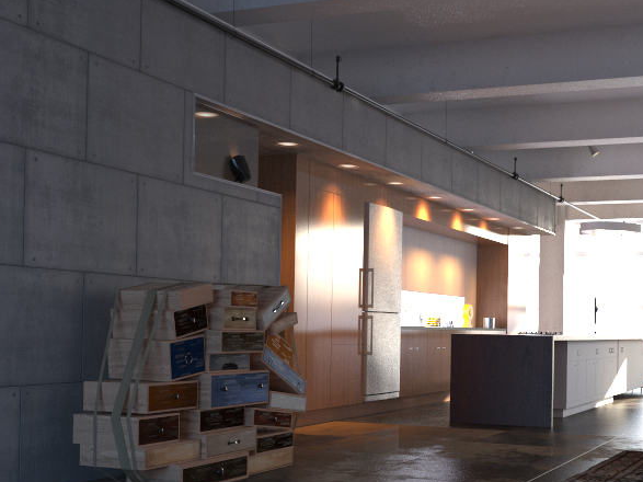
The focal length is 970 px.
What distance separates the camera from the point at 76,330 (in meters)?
6.28

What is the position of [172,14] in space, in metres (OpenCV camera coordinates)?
(-1.04, -1.60, 7.27)

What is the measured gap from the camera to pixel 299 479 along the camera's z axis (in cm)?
636

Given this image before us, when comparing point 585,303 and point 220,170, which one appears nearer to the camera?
point 220,170

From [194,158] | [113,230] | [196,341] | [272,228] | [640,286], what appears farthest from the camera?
[640,286]

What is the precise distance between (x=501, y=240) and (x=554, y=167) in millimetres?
1451

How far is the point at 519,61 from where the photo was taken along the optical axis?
32.0 ft

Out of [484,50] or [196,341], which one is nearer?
[196,341]

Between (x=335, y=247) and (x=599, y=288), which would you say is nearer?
(x=335, y=247)

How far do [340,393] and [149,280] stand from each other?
13.2 feet

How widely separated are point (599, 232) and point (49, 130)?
447 inches

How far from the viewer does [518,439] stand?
867 centimetres

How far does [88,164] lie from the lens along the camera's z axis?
6445 millimetres

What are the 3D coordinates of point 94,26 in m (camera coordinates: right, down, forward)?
(-1.42, -1.35, 6.55)

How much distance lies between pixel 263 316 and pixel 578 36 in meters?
4.74

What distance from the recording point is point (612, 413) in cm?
1155

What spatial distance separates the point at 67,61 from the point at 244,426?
8.47 feet

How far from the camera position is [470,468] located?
22.5ft

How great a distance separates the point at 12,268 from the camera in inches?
231

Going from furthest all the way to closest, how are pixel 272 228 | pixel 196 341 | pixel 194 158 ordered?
pixel 272 228
pixel 194 158
pixel 196 341

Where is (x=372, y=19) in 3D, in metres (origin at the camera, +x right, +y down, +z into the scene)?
(0.50, -2.12, 9.52)

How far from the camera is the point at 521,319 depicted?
16.5 meters

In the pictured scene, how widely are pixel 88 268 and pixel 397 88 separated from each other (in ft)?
16.1
